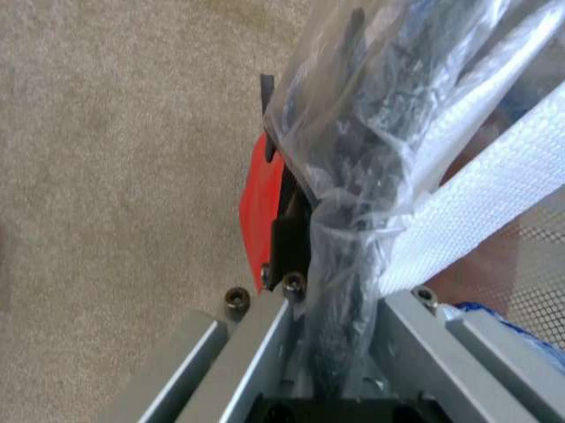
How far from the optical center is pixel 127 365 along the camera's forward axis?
36.6 cm

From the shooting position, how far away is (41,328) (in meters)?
0.35

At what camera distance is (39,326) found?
349 millimetres

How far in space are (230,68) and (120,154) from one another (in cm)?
18.9

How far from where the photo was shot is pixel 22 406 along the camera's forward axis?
33.8 centimetres

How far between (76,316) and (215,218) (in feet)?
0.64

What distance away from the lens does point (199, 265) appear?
1.327 ft

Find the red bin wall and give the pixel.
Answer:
(262, 194)

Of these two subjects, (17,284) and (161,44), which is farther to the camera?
(161,44)

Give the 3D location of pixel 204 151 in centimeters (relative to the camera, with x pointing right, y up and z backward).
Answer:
(-11.4, 6.7, -42.6)

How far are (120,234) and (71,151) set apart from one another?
0.348 ft

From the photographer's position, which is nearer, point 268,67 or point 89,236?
point 89,236

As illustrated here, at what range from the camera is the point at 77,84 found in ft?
1.29

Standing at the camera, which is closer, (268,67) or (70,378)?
(70,378)

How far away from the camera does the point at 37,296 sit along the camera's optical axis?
1.156ft

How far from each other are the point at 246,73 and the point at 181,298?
27.6cm

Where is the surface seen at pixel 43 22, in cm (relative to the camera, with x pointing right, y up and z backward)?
(-33.1, 19.7, -39.7)

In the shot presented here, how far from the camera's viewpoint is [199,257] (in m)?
0.41
